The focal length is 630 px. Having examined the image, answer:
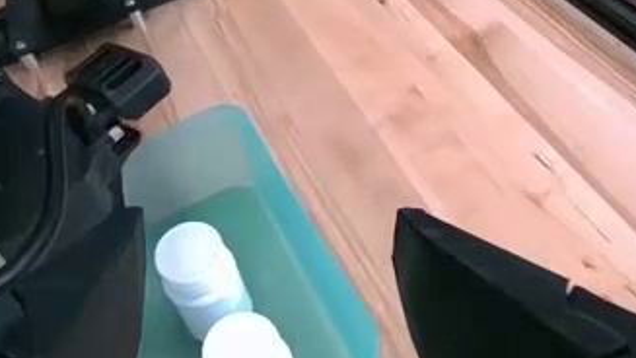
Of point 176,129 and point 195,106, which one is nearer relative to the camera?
point 176,129

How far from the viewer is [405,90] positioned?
1.503ft

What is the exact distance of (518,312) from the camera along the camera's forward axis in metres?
0.075

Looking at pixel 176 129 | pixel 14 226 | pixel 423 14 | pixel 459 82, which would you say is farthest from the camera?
pixel 423 14

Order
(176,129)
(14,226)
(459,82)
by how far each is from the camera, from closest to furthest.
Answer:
1. (14,226)
2. (176,129)
3. (459,82)

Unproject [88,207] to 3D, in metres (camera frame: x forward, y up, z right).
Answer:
(0.216, -0.010, -0.081)

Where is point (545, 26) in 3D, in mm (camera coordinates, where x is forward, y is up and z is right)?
(477, 111, 162)

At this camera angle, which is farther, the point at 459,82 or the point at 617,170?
the point at 459,82

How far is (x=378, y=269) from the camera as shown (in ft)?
1.230

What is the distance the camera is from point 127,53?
28.9cm

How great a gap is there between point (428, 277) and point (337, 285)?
21.1 cm

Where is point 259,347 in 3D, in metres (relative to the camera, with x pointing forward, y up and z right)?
(0.275, -0.071, -0.026)

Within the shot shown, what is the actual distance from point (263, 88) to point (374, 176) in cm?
12.0

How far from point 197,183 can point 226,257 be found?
10.6 centimetres

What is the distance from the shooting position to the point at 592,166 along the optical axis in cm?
39.9

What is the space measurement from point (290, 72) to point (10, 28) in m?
0.271

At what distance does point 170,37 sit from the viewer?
0.536 metres

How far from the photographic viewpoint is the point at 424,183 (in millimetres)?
408

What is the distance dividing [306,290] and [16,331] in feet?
1.033

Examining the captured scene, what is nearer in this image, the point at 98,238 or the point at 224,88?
the point at 98,238

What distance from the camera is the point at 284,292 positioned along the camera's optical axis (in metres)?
0.373

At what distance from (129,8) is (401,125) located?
274 mm

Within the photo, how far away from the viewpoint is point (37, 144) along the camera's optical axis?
0.686 feet
